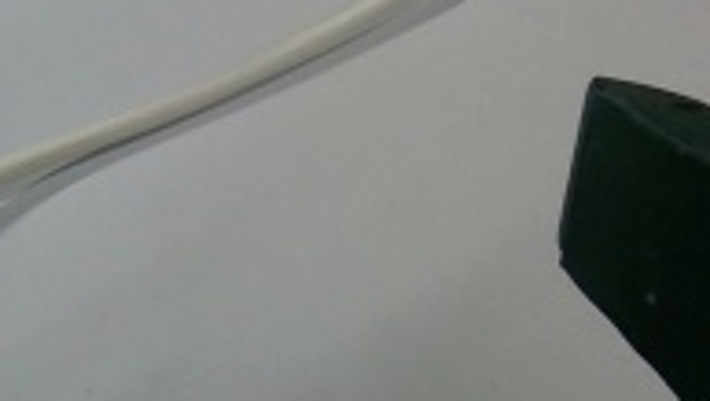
If I'm looking through this camera, how far away is the surface at 189,343 (millimetres)? A rough figure will do. Number only. 172
Tell me the distance between the camera and the surface at 325,163. Measure in millimetres. A rough figure will do. Number only. 207
Hey, which is nearer the camera, the surface at 318,343 or the surface at 469,16? surface at 318,343
The surface at 226,60 or the surface at 542,366: which one is farther away from the camera? surface at 226,60
Determine the distance from the surface at 189,343 to the surface at 226,60. Measure in millimetres. A rough figure will do. Number only. 97
How far is the surface at 542,366 located from the surface at 325,163 (millimetres)? A rough figure will do. Number only. 71
What is the distance between the camera and the surface at 27,189 (millimetres)? A rough figure will do. Number only. 200
Using depth, how far is the surface at 469,16 from the surface at 27,189 (millimetres)? A rough figure will do. Number only. 139
